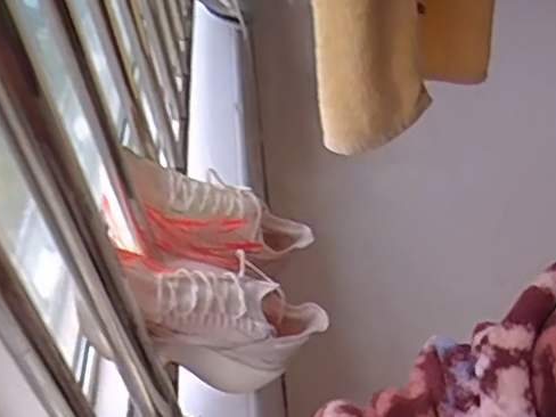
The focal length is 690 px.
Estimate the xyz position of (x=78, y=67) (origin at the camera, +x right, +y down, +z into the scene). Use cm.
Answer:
(-16.7, -11.8, 58.4)

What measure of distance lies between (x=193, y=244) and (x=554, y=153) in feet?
2.777

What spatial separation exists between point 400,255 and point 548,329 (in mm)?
1607

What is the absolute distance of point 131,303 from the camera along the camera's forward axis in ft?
1.924

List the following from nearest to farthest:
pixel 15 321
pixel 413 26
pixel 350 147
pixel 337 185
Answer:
pixel 15 321
pixel 413 26
pixel 350 147
pixel 337 185

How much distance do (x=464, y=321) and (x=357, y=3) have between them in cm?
136.9

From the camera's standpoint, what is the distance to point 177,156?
38.98 inches

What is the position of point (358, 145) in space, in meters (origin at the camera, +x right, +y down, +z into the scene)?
(0.093, -0.073, 0.793)

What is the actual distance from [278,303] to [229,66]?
0.844 m

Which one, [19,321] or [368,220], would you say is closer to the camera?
[19,321]

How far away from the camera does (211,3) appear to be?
1.443 meters

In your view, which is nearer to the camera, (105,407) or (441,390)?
(441,390)

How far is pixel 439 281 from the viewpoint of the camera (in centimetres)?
178.3

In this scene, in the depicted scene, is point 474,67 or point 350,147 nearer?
point 350,147

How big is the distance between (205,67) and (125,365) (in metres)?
0.987

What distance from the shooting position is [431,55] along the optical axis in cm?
100.7

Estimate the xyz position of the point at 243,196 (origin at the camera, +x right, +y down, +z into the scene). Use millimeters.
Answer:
(-40, -14, 806)

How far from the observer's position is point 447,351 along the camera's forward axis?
33.3 centimetres

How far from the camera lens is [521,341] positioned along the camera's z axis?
28.6 cm

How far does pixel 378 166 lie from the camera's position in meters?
1.721

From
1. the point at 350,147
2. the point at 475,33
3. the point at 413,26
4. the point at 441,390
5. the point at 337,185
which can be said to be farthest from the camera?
the point at 337,185

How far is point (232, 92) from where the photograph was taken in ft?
4.919

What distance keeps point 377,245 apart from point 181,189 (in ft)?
3.772
